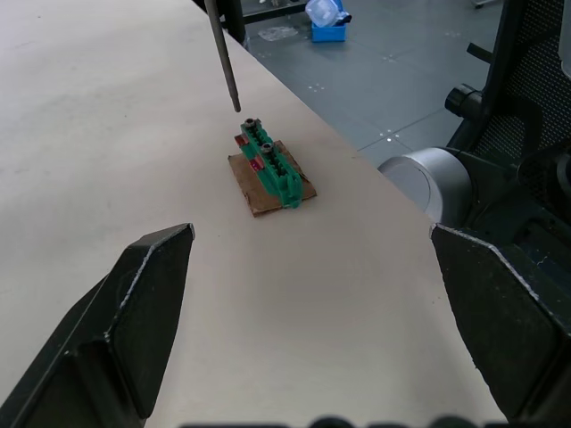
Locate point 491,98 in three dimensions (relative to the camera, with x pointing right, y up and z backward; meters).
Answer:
(0.259, 0.138, -0.434)

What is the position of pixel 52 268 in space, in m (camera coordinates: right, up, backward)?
(-0.091, -0.023, -0.137)

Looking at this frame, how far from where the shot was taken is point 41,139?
0.650 ft

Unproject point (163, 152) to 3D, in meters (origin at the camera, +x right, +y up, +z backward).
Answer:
(-0.062, 0.030, -0.184)

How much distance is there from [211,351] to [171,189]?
0.268 ft

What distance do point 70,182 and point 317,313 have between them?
137 millimetres

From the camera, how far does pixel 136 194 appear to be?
16.3 centimetres

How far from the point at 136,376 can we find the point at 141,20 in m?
0.335

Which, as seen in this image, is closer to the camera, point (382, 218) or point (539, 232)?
point (382, 218)

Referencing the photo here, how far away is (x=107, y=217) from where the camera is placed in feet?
0.507

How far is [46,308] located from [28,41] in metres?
0.278

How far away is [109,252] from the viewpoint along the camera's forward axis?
141 mm

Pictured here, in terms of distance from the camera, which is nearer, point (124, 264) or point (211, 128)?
point (124, 264)

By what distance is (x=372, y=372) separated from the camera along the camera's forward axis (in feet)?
0.341

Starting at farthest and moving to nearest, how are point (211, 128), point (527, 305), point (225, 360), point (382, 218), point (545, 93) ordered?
point (545, 93), point (211, 128), point (382, 218), point (225, 360), point (527, 305)

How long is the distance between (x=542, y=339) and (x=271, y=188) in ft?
0.353

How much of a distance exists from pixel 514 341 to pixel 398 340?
1.84 inches

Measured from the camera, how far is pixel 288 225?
146 mm

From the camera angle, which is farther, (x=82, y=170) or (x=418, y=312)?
(x=82, y=170)

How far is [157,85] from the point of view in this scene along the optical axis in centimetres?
23.2

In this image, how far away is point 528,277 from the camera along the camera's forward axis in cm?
6.6

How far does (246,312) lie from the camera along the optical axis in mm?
120

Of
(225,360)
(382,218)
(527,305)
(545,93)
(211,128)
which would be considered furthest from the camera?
(545,93)
